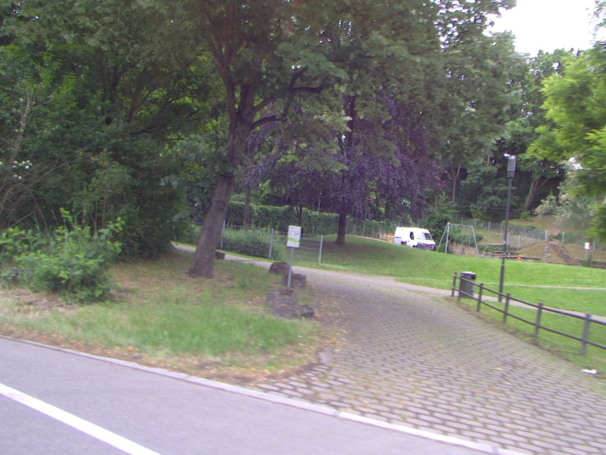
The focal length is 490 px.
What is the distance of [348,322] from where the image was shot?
8756mm

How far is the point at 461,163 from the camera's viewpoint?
32.6ft

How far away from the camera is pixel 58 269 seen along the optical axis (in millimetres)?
6777

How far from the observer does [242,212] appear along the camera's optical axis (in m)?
43.5

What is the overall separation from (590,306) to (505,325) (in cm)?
953

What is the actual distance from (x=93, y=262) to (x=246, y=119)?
5631 mm

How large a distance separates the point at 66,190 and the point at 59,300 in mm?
6035

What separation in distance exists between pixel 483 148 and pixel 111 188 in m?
8.00

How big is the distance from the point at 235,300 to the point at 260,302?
566 millimetres

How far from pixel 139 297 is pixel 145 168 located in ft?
16.8

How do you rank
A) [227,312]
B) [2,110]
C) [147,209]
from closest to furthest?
[227,312]
[2,110]
[147,209]

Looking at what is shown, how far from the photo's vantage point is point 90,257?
7.21 m

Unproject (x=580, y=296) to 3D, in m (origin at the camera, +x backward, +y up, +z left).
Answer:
(-19.26, -2.66, -11.18)

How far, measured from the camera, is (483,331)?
381 inches

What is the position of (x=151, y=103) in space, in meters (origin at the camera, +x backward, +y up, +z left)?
(-15.78, 3.79, 4.81)

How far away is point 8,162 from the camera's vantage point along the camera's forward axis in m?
10.7

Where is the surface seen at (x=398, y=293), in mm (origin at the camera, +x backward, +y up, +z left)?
(-14800, -1955, -2947)

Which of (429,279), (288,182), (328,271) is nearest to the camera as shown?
(328,271)

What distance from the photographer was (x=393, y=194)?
25440 millimetres

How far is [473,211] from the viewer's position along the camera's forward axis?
182 ft

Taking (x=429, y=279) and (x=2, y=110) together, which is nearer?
(x=2, y=110)

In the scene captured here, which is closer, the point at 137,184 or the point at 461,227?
the point at 137,184
